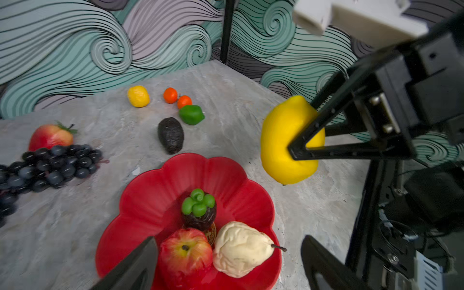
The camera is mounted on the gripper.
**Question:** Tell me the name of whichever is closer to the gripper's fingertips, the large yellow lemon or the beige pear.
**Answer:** large yellow lemon

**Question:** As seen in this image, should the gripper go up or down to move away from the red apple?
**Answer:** up

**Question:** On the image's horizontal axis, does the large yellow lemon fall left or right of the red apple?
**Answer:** right

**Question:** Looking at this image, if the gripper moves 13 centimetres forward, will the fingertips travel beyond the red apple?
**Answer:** Yes.

